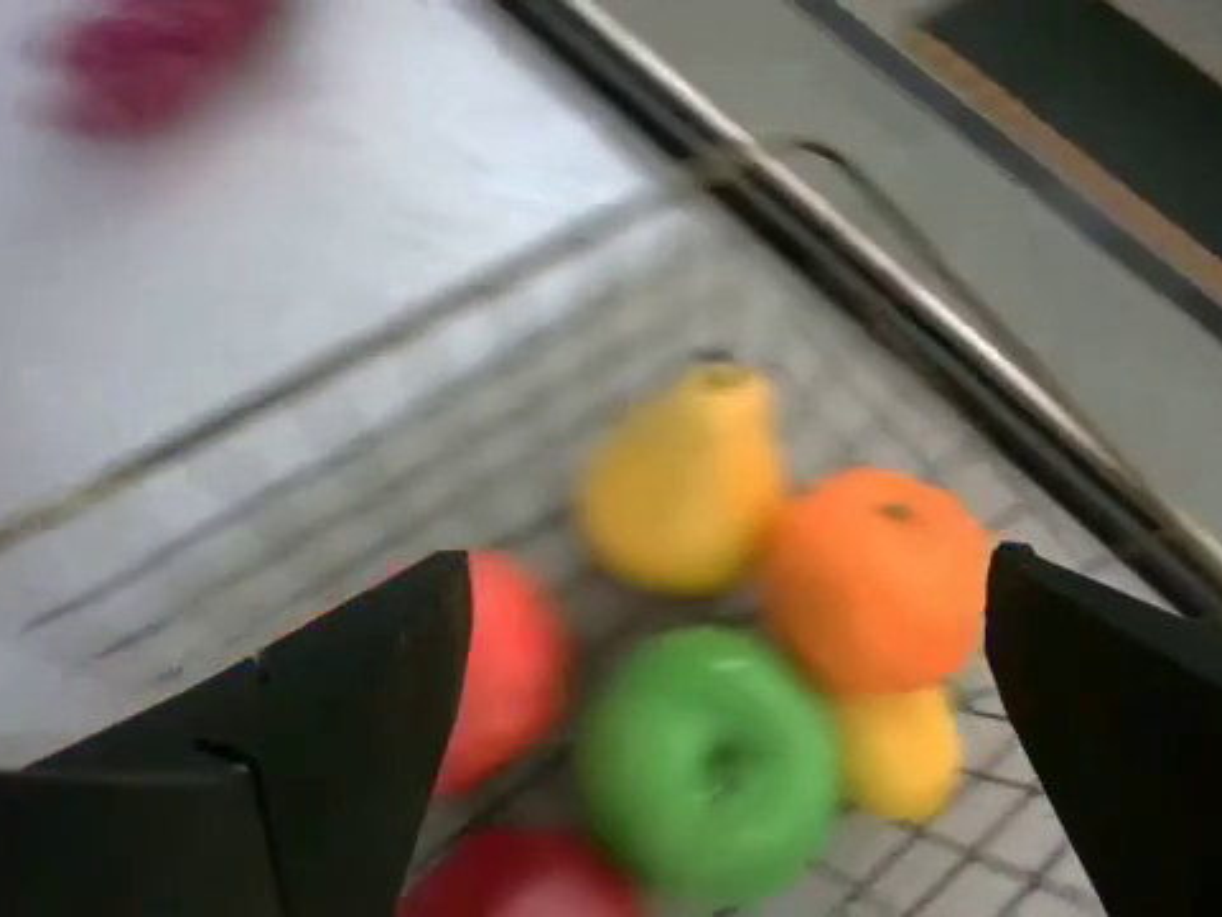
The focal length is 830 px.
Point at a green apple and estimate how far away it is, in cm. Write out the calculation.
Location: (703, 747)
Opposite edges: (613, 671), (806, 864)
Span in pixels = √((806 - 613)² + (864 - 671)²) = 273 px
Physical span ≈ 7.6 cm
Distance = focal length × physical span / span in pixels = 830 × 7.6 / 273 = 23.1 cm
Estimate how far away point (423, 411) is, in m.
0.33
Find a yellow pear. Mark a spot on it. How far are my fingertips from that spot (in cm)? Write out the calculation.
Where the fingertips would meet: pixel (747, 596), depth ≈ 10.9 cm
Yellow pear: pixel (686, 477), depth ≈ 26.0 cm
Ahead = object depth - fingertip depth = 26.0 - 10.9 = 15.1 cm
Right of the fingertips ≈ -0.4 cm
Down from the fingertips ≈ -1.1 cm
Distance = √(ahead² + right² + down²) = √(15.1² + (-0.4)² + (-1.1)²) = 15.1 cm
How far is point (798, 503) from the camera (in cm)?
26.1
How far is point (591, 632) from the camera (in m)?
0.31
